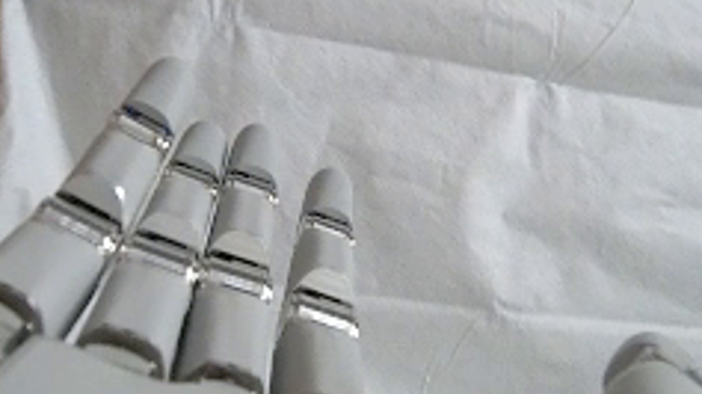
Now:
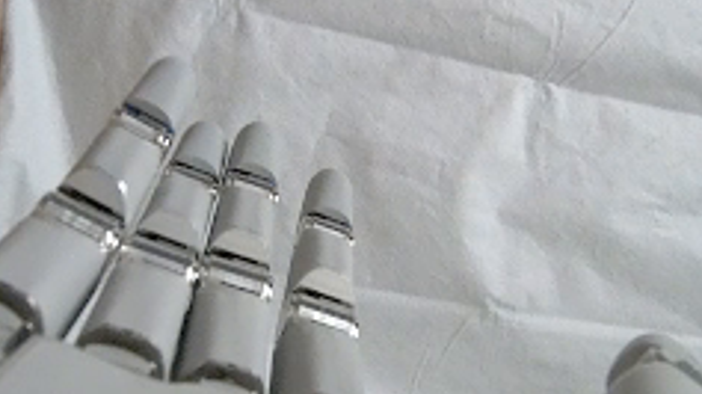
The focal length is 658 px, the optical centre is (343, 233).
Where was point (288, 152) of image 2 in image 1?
[287, 160]
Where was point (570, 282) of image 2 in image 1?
[576, 281]
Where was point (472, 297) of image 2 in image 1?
[478, 301]
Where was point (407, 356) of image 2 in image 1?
[415, 362]
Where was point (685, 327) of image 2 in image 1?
[692, 319]
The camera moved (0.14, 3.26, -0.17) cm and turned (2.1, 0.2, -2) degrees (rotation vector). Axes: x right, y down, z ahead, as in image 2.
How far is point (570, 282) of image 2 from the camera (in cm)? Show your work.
Match in image 1: (576, 281)
Lens distortion: small
Without the rotation = (576, 281) rotated by (-2.1, -0.2, 2) degrees = (572, 313)
Shift in y = 313 − 282 = 31 px
Pixels from centre = 313 − 233 = 80 px
Depth = (focal length × move down − pixels from centre × move ahead) / shift = (658 × 3.26 − 80 × (-0.17)) / 31 = (2145.08 − (-13.6)) / 31 = 2158.68 / 31 = 69.6 cm
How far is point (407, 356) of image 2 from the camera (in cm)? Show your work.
Match in image 1: (415, 362)
Lens distortion: small, but non-square pixels can throw off triangulation
Depth ≈ 68.5 cm
